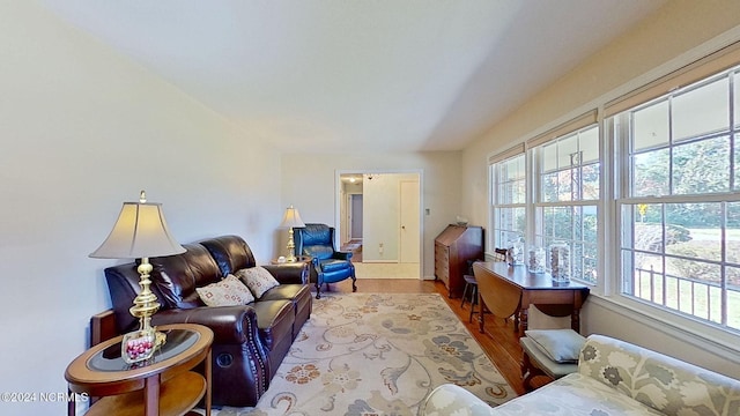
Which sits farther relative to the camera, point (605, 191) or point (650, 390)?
point (605, 191)

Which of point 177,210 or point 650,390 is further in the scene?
point 177,210

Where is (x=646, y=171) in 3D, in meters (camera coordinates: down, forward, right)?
(-0.22, 1.81, 1.68)

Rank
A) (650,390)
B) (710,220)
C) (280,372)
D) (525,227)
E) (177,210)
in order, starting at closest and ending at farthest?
1. (650,390)
2. (710,220)
3. (280,372)
4. (177,210)
5. (525,227)

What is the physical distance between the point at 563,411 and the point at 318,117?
3.20 meters

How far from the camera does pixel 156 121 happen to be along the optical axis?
2445 millimetres

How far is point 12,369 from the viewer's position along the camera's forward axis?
1438 millimetres

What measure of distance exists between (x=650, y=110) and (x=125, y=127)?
136 inches

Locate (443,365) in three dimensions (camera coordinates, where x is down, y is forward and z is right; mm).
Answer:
(1260, 2377, 586)

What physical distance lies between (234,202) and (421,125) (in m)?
2.55

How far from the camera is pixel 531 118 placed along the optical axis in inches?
118

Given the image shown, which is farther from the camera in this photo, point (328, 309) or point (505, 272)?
point (328, 309)

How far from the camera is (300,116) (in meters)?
3.38

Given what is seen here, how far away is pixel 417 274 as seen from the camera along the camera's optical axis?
5855 mm

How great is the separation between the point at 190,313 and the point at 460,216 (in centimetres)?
443

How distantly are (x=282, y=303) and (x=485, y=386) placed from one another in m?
1.64

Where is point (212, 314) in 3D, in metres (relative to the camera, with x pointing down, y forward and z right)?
(0.66, 1.83, -0.97)

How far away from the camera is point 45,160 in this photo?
1.61 metres

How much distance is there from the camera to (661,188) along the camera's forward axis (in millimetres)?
1707

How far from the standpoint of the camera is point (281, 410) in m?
1.84

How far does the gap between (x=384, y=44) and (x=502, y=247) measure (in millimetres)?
3071

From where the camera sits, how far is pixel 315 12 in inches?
64.1

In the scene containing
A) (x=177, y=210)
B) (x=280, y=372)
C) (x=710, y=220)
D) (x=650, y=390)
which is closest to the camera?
(x=650, y=390)
